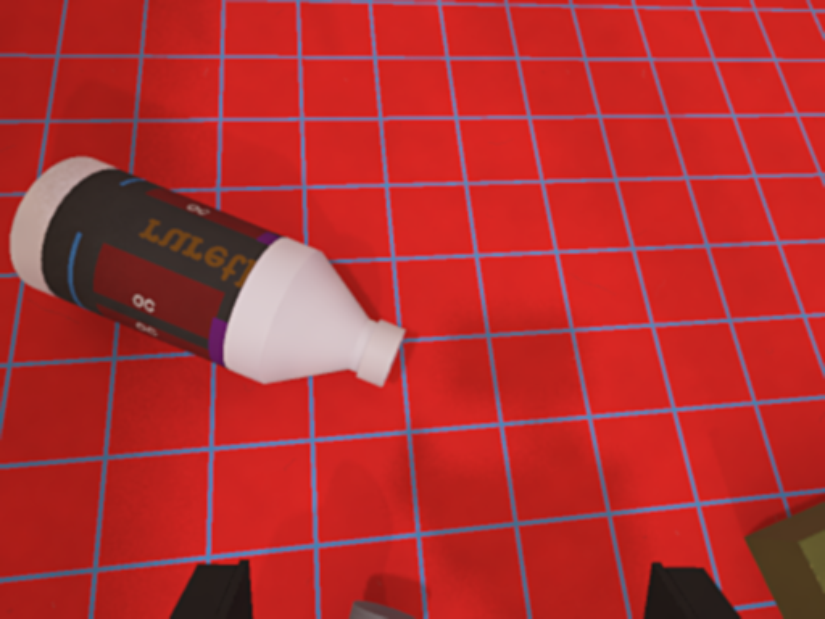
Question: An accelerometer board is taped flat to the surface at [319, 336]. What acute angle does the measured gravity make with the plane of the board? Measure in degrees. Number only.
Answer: 51

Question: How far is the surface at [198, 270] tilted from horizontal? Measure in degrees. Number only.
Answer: 10

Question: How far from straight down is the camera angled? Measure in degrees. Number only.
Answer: 21

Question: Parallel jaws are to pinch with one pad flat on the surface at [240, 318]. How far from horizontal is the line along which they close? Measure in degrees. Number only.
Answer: 60

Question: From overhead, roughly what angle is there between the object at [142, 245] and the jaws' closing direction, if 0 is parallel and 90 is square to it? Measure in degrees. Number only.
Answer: 21

